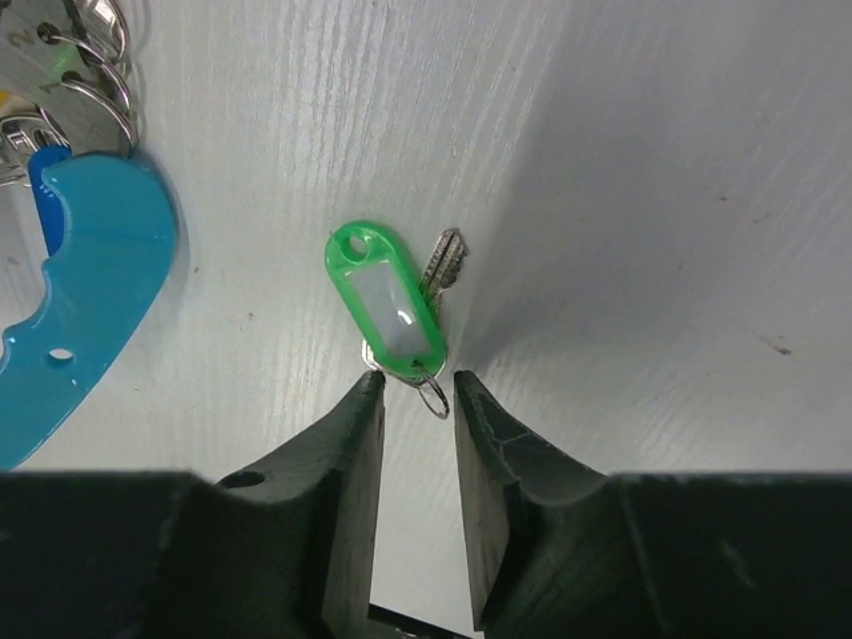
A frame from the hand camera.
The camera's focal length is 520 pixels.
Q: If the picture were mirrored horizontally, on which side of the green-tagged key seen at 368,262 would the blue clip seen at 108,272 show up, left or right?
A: Right.
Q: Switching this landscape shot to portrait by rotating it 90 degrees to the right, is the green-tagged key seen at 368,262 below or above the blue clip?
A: Below.
